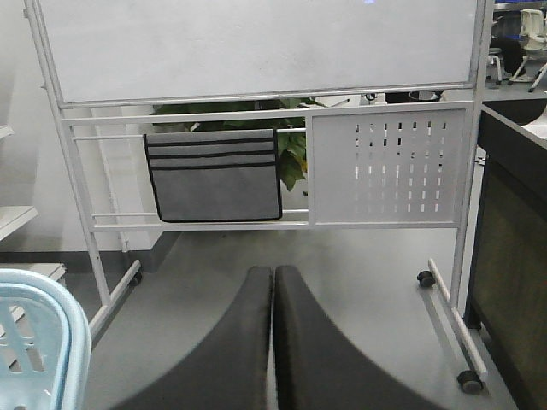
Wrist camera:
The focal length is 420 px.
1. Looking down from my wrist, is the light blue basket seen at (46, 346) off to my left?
Yes
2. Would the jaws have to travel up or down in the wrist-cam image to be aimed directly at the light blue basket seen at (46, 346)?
Down
